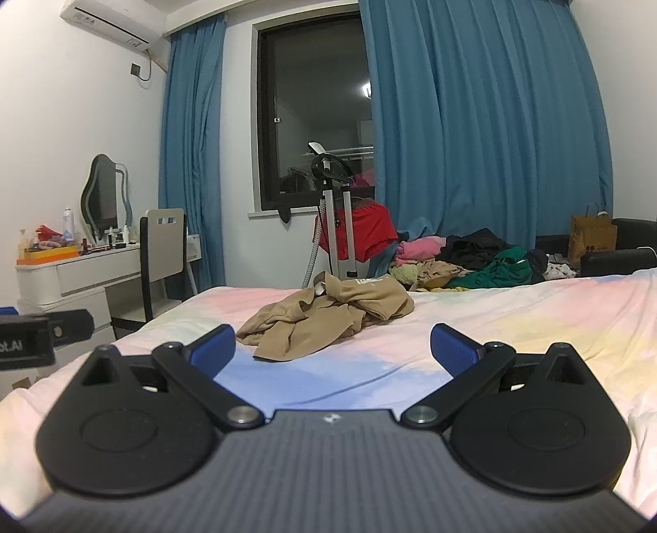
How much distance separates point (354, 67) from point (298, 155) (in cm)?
73.2

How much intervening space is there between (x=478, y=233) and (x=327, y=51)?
1575mm

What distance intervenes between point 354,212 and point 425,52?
1110 mm

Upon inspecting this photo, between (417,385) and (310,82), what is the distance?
2057 mm

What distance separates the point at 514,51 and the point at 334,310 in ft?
6.486

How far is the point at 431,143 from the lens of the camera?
158.1cm

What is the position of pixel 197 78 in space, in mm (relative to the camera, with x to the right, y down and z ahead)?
(-992, -1295, 1768)

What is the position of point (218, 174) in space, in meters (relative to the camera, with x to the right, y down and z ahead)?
(-0.787, -0.564, 1.918)

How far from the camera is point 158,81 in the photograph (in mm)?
1741

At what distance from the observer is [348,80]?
1803 mm

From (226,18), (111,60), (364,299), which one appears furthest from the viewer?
(226,18)

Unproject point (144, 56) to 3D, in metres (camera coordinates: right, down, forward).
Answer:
(-1.386, -1.465, 1.535)

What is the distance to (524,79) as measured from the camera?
55.04 inches

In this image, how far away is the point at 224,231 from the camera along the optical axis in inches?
78.83

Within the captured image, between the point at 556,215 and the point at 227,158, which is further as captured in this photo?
the point at 227,158

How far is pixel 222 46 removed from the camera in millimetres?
1769

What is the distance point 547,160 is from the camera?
4.787ft

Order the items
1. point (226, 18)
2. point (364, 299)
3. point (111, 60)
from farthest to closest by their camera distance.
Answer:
point (226, 18), point (111, 60), point (364, 299)

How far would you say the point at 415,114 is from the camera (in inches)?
61.65

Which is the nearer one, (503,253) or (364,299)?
(364,299)

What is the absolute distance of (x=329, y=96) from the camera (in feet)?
6.094

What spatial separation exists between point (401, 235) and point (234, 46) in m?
1.821

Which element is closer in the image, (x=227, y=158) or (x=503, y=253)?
(x=503, y=253)
